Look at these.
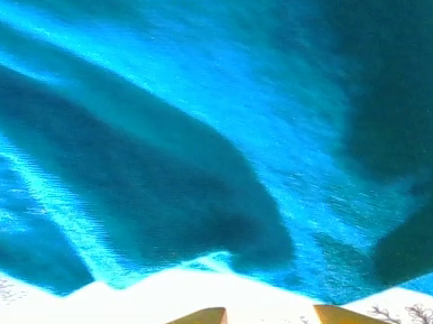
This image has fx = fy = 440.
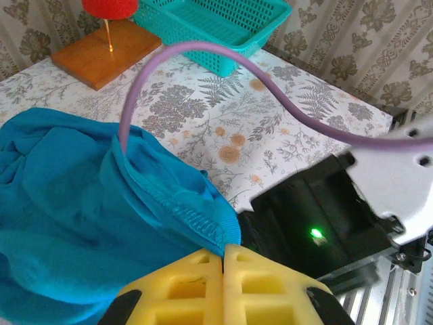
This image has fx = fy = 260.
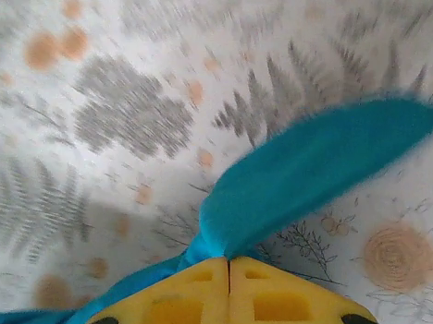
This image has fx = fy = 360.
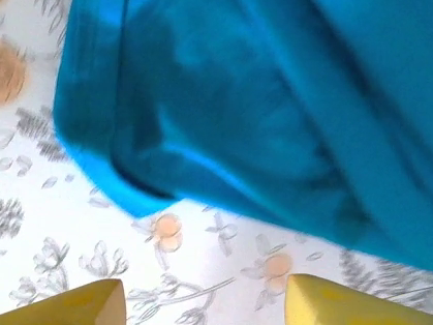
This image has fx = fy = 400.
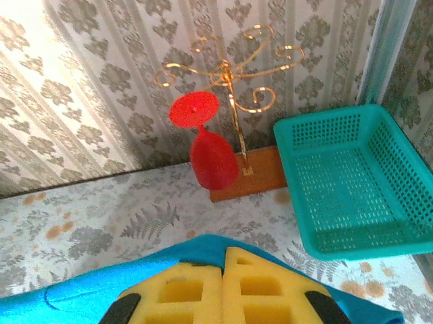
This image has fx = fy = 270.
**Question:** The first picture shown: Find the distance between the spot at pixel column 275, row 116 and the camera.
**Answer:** 7.9 centimeters.

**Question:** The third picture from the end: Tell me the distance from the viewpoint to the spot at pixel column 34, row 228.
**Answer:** The spot at pixel column 34, row 228 sits about 34.8 centimeters away.

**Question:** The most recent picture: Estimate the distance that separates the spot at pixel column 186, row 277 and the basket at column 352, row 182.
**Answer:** About 64.2 centimeters apart.

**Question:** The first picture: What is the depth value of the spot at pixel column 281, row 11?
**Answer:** Its depth is about 6.9 centimeters.

